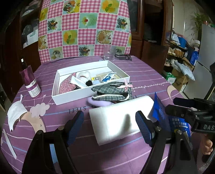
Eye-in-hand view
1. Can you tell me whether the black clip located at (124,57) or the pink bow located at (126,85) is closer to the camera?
the pink bow
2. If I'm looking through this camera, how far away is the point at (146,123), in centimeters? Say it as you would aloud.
eight centimetres
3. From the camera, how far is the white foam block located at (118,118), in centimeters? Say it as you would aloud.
fourteen centimetres
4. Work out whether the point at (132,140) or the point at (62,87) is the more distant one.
the point at (62,87)
